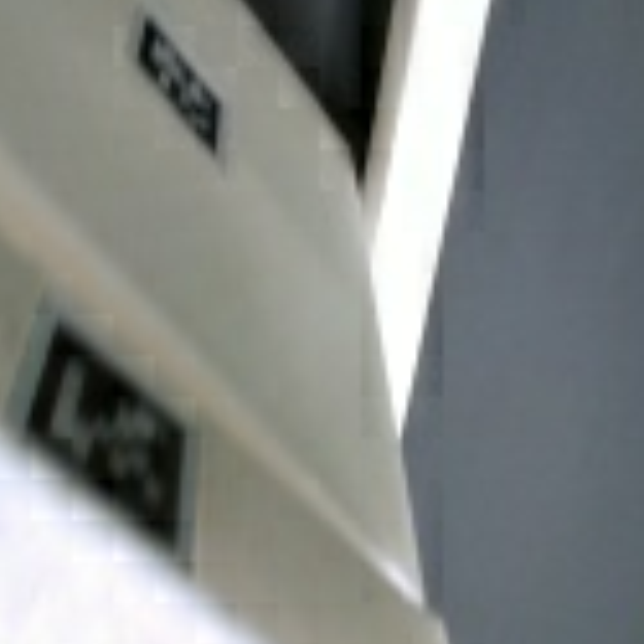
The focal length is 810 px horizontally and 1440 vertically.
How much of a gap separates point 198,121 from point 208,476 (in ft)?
0.253

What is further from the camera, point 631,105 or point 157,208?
point 631,105

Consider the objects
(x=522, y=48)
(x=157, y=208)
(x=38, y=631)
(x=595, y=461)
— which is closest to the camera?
(x=38, y=631)

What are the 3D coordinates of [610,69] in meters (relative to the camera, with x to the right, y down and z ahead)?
(0.098, -0.048, 0.273)

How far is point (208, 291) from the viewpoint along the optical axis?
5.81 inches

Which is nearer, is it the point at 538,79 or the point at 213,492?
the point at 213,492

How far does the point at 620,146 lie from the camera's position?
0.281 m

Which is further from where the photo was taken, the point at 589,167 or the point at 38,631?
the point at 589,167

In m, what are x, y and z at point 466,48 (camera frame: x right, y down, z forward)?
(0.042, -0.045, 0.236)

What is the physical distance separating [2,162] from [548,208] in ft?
0.677

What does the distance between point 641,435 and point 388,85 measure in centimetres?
13.8

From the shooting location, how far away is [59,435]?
0.333ft

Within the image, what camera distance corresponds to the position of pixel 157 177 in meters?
0.156

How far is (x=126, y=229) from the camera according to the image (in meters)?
0.138

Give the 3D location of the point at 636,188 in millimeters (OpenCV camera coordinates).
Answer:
(112, -27, 286)

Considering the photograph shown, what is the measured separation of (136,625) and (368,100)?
183 mm

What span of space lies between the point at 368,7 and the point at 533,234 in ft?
0.251

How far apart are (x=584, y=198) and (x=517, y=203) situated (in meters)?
0.024

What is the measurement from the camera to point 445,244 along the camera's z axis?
11.23 inches

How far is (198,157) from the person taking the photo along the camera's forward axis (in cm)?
17.4

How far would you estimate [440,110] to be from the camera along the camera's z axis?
24.1 cm

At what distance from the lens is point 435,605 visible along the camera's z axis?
328 millimetres

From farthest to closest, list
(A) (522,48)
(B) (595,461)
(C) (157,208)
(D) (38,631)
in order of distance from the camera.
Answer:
(B) (595,461), (A) (522,48), (C) (157,208), (D) (38,631)
